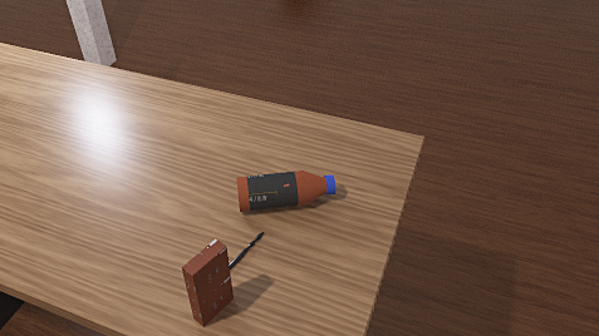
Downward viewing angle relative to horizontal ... 43°
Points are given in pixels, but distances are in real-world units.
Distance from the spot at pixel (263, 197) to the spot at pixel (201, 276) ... 198 mm
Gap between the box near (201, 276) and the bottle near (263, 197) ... 127 mm
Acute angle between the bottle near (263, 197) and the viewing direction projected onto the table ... 80°
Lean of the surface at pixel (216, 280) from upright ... 0°
